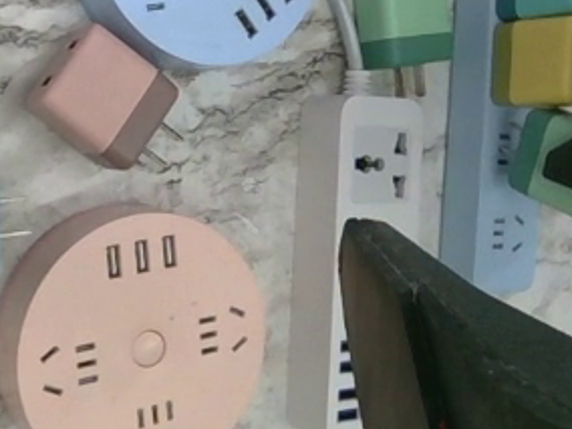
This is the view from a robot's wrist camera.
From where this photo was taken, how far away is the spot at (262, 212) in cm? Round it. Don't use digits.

Forty centimetres.

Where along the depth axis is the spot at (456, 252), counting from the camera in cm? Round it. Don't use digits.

Forty-six centimetres.

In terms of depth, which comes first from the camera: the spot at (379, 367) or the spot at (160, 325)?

The spot at (379, 367).

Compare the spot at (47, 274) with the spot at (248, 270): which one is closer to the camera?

The spot at (47, 274).

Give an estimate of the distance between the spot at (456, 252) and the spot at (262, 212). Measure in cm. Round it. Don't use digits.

Eleven centimetres.

